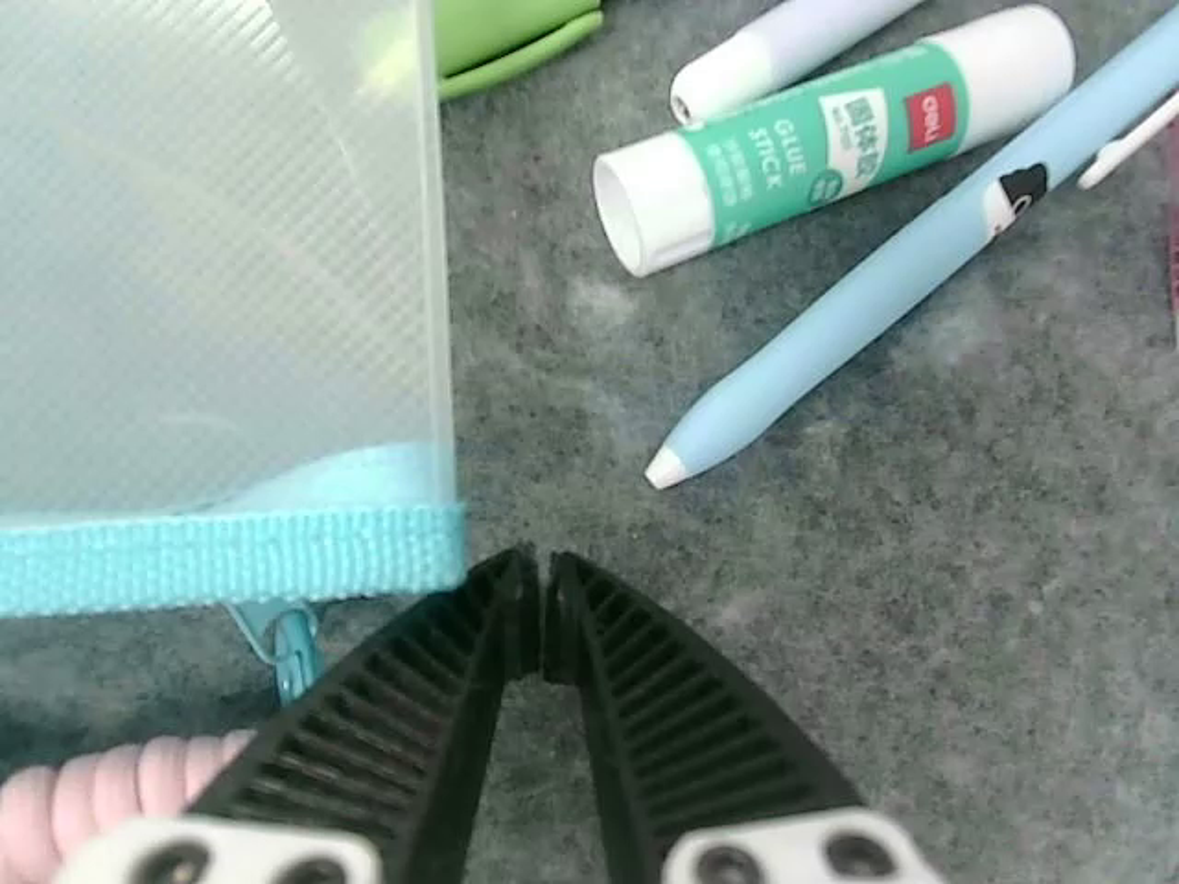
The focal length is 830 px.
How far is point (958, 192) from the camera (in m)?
0.149
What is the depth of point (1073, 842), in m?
0.148
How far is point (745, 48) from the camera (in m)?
0.145
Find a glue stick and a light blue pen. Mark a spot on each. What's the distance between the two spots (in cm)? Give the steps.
Glue stick: at (693, 188), depth ≈ 13.9 cm
Light blue pen: at (955, 229), depth ≈ 14.9 cm
Gap in the image plane ≈ 4.8 cm
Depth gap = 14.9 - 13.9 = 1.0 cm
Distance = √(gap in the image plane² + depth gap²) = √(4.8² + 1.0²) = 4.9 cm
